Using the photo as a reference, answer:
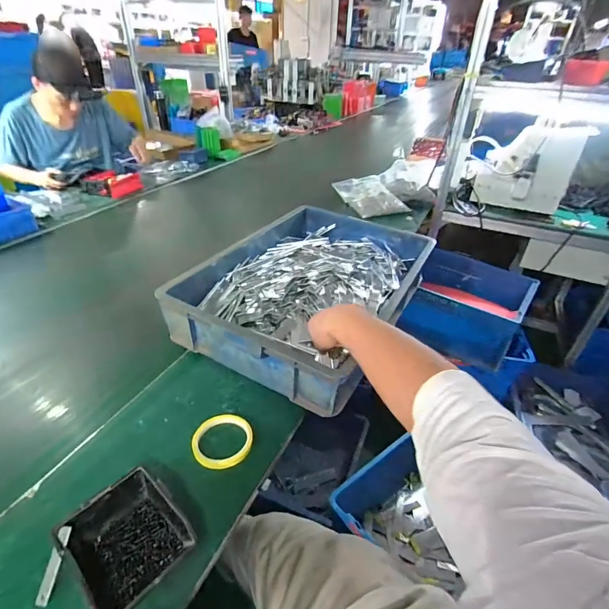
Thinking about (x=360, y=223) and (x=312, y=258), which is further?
(x=360, y=223)

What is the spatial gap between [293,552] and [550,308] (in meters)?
2.190

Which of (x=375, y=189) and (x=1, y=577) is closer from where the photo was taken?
(x=1, y=577)

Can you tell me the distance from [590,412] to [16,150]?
9.044ft

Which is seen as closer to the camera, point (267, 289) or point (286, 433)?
point (286, 433)

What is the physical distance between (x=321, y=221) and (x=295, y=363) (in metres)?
0.595

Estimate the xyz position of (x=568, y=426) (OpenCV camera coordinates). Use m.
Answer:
(1.041, 0.480, 1.424)

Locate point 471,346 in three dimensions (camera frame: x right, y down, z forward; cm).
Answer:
(62.8, 15.8, 136.0)

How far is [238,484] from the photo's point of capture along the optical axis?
56.8 centimetres

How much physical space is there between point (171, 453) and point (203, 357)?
22.4cm

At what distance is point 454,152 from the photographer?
4.843 ft

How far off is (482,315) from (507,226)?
0.511m

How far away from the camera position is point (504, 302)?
155.8 centimetres

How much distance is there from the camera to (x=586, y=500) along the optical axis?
0.248 m

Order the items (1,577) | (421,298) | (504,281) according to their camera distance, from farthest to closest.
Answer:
(504,281) → (421,298) → (1,577)

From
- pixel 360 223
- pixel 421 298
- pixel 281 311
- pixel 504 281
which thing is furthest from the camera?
pixel 504 281

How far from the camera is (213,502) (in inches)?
21.55

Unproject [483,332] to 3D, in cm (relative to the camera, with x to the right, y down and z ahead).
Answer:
(63.1, 9.8, 127.9)

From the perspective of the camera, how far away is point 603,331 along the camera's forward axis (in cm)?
164.4

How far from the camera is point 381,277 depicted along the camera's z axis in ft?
2.972

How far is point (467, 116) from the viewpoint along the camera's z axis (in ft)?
4.573

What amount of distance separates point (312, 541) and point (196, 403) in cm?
31.3

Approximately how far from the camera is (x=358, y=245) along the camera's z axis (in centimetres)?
105.1
